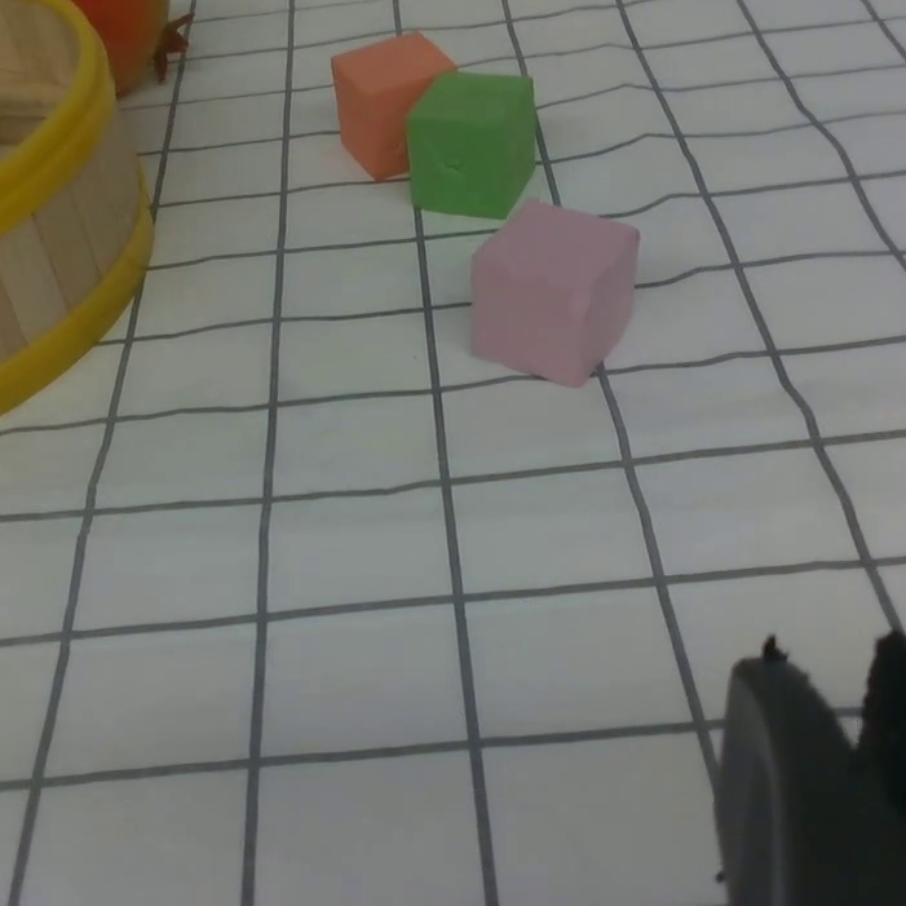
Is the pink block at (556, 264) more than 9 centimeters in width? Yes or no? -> no
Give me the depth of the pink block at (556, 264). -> 12.5 inches
